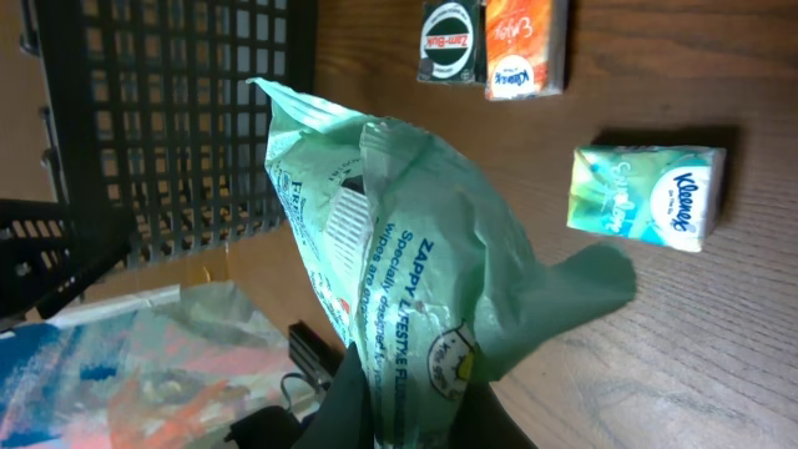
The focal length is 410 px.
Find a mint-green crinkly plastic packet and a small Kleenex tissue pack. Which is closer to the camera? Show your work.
Mint-green crinkly plastic packet: at (444, 299), depth: about 6.3 cm
Small Kleenex tissue pack: at (644, 188), depth: about 21.6 cm
Compare the depths: 6.3 < 21.6
Answer: mint-green crinkly plastic packet
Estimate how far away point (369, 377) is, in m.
0.07
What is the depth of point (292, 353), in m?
0.66
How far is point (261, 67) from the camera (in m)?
0.46
